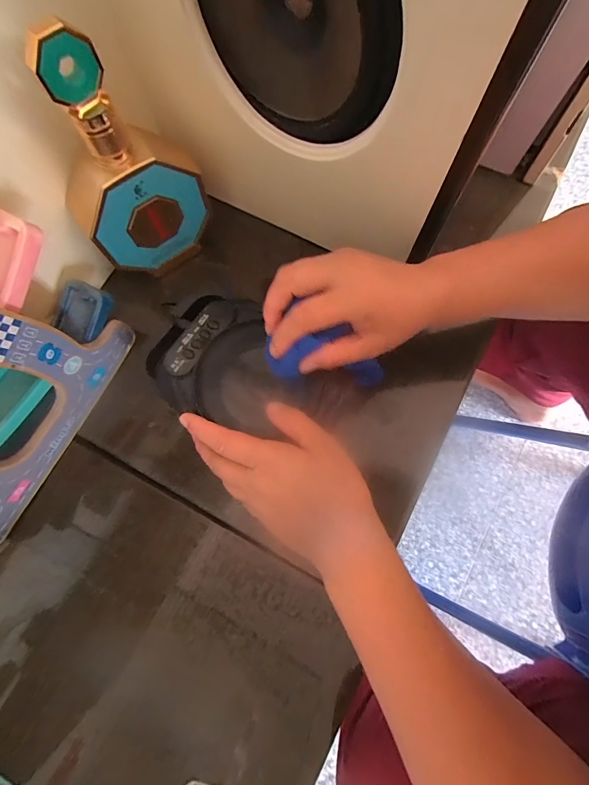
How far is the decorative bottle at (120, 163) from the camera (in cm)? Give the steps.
Endpoints: (26, 45), (198, 249)
Physical size ≈ 25.0 cm
Size in the image = sqrt((198 - 26)^2 + (249 - 45)^2) = 267 px
Focal length ≈ 350 px
Distance = focal length * physical size / size in the image = 350 * 25.0 / 267 = 32.8 cm
